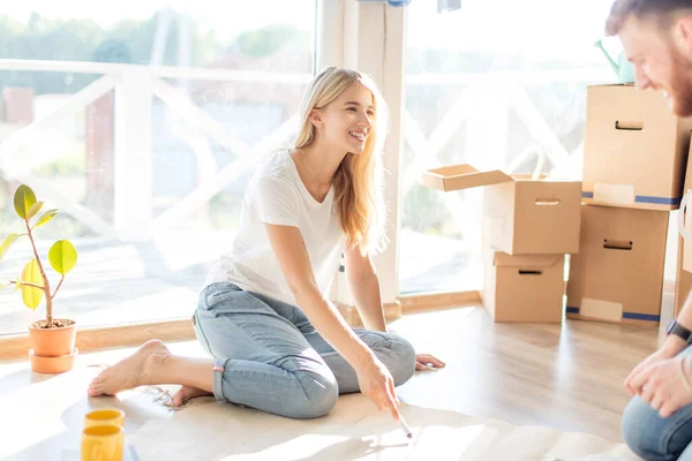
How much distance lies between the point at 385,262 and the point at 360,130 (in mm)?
989

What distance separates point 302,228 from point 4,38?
3.39ft

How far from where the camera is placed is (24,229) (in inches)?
99.5

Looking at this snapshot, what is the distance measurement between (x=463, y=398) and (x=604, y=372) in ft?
1.65

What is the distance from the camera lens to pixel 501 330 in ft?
9.54

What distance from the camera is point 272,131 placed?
9.73 ft

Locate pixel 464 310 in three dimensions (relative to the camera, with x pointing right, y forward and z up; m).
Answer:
(0.43, 3.19, -0.29)

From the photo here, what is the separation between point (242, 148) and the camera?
2918 millimetres

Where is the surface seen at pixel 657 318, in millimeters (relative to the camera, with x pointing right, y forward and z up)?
(1071, 3018, -303)

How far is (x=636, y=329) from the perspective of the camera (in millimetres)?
2975

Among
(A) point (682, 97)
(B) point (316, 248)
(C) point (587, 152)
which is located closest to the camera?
(A) point (682, 97)

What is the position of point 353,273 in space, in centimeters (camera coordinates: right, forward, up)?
(2, 231, -11)

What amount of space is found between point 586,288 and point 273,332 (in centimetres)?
145

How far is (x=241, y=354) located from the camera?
2.07 meters

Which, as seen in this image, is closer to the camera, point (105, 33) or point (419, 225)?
point (105, 33)

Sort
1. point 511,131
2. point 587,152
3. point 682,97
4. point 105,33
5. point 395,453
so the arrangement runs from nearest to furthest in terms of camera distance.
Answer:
point 682,97, point 395,453, point 105,33, point 587,152, point 511,131

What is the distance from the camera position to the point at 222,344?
83.6 inches

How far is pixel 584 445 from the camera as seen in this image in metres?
1.85

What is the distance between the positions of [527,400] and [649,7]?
114 cm

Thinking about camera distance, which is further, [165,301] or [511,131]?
[511,131]

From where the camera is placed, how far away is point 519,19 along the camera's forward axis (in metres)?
3.48

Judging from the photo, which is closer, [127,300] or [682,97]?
[682,97]

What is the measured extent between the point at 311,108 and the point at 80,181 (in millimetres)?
873
